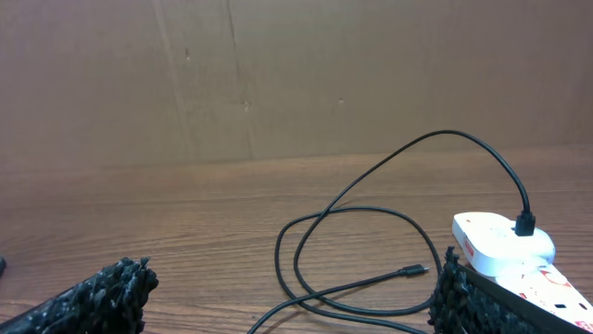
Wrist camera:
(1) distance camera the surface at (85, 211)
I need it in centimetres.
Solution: Its depth is about 53 centimetres.
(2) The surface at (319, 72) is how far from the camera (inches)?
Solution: Depth: 23 inches.
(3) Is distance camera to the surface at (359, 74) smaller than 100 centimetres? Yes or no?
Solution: Yes
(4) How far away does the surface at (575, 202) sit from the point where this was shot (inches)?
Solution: Maybe 16 inches.
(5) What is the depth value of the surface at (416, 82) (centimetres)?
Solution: Looks like 56 centimetres.
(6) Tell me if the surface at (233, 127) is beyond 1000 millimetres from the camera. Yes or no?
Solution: No
